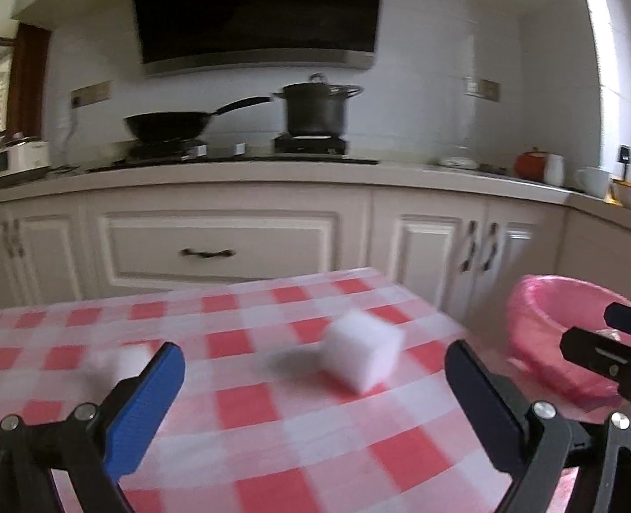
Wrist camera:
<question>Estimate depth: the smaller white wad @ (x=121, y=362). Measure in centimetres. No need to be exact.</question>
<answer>24 centimetres.</answer>
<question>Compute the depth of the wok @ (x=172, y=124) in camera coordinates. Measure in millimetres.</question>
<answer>797 millimetres.</answer>
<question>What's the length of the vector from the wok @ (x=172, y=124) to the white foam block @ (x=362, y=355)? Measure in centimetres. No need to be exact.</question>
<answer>84 centimetres.</answer>
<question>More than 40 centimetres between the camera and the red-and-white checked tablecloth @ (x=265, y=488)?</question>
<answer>No.</answer>
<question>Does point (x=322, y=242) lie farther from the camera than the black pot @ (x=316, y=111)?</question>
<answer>No.</answer>
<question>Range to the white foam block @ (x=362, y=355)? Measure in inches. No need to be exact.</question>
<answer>11 inches.</answer>
